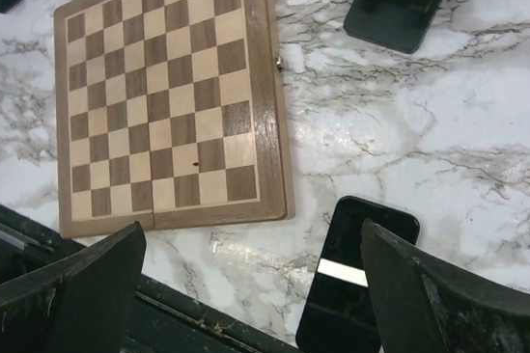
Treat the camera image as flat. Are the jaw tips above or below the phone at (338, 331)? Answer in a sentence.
In the camera image, the jaw tips are above the phone at (338, 331).
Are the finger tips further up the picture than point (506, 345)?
Yes.
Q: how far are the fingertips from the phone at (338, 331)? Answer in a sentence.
The Euclidean distance from the gripper fingertips to the phone at (338, 331) is 21.8 cm.
